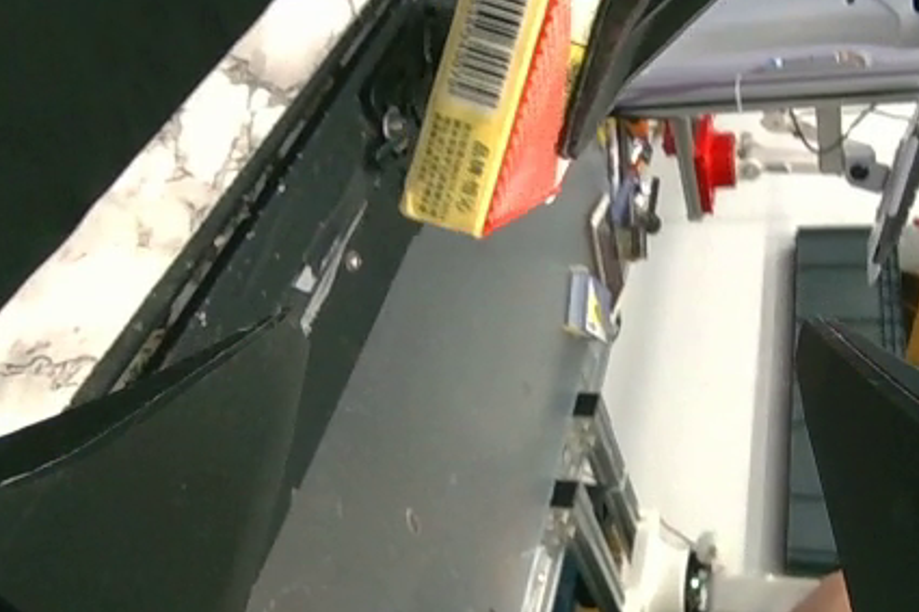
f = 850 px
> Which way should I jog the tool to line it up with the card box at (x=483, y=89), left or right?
Left
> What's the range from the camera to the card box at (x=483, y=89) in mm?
Approx. 186 mm
